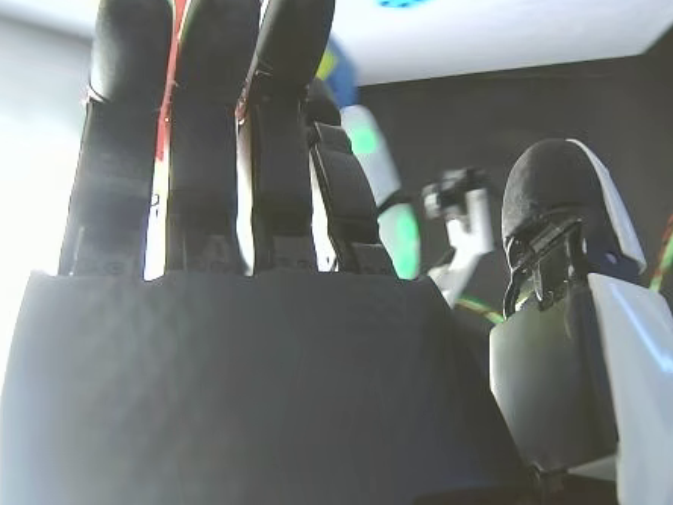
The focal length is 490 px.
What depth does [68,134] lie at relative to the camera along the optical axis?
43.2cm

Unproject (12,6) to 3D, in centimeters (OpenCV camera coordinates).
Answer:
(-25.1, -19.0, 37.6)

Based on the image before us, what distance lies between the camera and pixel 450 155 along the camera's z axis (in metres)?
0.858

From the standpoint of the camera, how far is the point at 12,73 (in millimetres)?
392

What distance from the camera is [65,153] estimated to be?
43.1 cm

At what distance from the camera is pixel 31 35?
1.332 ft

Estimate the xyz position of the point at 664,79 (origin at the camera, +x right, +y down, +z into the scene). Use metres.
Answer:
(0.533, -0.282, 0.731)

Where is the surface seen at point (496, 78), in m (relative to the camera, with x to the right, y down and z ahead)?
(0.271, -0.296, 0.799)

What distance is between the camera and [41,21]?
409 millimetres

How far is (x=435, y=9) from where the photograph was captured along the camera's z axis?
0.471 meters

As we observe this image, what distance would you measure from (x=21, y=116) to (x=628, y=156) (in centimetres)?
84.4

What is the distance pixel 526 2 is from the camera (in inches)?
18.17

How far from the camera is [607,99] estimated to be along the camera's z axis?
2.502ft
